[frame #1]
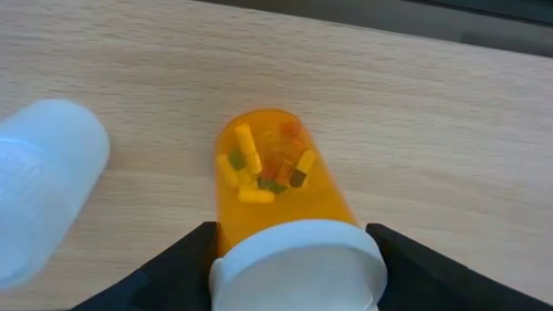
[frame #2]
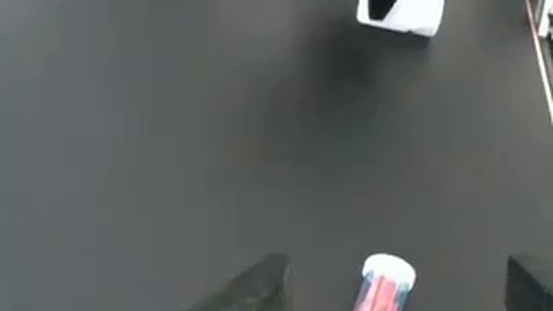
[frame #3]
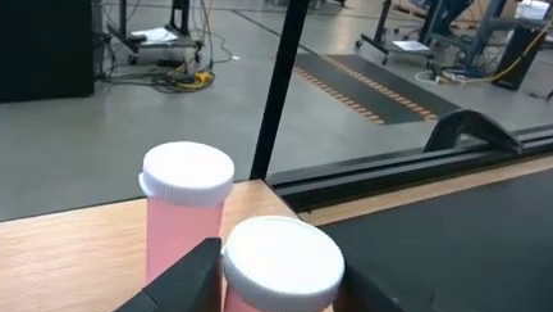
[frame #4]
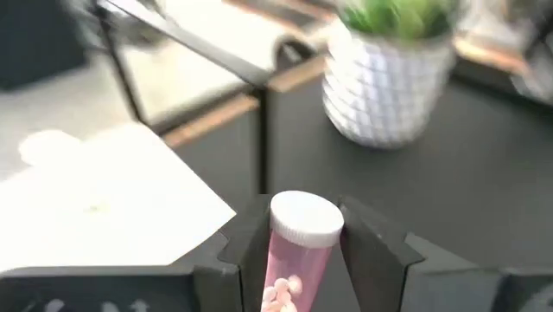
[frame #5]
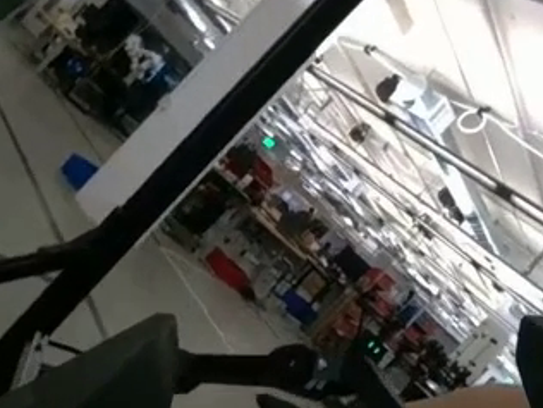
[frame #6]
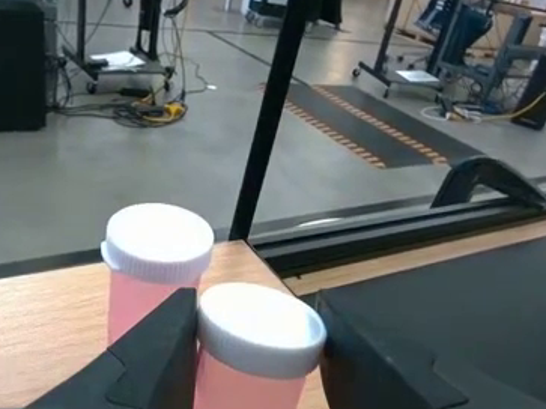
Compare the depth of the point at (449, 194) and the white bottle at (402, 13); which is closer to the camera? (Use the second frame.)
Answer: I'd say the point at (449, 194).
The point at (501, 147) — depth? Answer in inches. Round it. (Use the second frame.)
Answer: The depth is 15in.
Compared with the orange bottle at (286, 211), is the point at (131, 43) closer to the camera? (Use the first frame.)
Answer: no
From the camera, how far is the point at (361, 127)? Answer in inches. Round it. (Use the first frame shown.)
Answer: Approximately 6in.
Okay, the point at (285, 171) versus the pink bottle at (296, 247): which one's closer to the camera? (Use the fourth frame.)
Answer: It looks like the pink bottle at (296, 247) is nearer.
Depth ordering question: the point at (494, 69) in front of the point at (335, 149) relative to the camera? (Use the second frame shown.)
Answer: no
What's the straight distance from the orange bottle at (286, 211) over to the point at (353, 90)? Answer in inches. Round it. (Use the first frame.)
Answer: Around 3in, point to point.
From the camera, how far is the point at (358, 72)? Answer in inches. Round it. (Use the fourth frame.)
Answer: It's 12in away.
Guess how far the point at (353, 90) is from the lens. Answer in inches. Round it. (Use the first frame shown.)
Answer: Its depth is about 5in.
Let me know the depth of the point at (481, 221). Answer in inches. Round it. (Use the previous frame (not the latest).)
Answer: It's about 201in away.
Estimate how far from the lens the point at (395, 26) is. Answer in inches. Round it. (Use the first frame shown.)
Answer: It's 6in away.
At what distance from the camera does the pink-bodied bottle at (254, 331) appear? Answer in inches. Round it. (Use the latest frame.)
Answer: 4in from the camera.
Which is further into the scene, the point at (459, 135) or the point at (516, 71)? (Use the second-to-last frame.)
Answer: The farther one is the point at (459, 135).
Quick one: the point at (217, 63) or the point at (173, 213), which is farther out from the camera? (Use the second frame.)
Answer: The point at (217, 63), it's more distant.
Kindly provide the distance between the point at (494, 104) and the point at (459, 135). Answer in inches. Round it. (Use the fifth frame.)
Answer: Best guess: 25in.
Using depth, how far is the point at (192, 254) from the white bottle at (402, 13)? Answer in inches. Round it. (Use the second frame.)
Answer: Somewhere around 9in.
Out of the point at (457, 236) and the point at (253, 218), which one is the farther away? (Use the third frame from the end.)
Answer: The point at (457, 236) lies farther out.
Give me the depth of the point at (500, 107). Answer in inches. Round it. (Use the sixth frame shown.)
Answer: I'd estimate 160in.
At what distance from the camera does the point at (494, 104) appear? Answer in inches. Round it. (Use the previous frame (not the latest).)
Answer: 173in from the camera.
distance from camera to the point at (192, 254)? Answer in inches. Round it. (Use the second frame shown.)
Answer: Depth: 12in.
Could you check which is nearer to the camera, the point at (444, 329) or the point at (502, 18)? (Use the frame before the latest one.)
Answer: The point at (502, 18), it seems.
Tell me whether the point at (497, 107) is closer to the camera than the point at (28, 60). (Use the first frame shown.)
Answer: no
